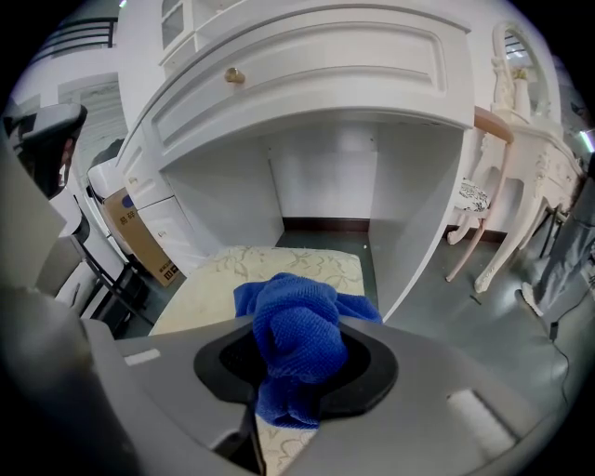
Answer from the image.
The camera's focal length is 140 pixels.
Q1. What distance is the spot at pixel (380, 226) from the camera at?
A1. Its depth is about 0.57 m.

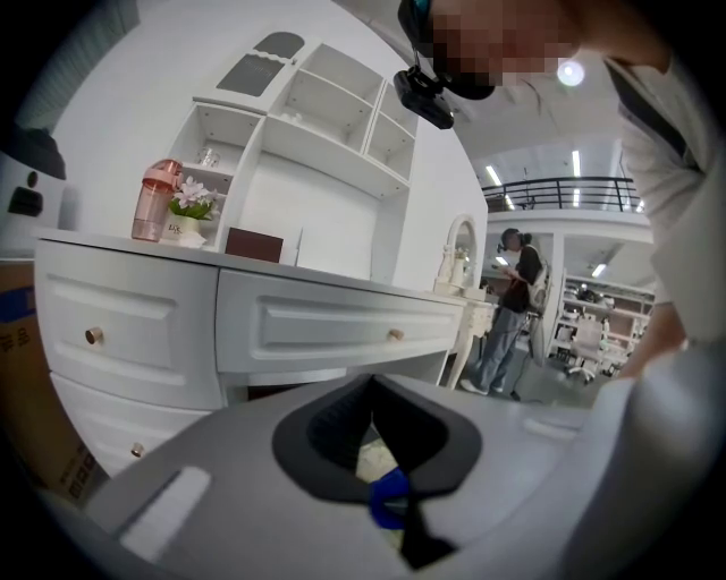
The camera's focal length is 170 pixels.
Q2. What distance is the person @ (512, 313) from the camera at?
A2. Its depth is about 1.07 m.

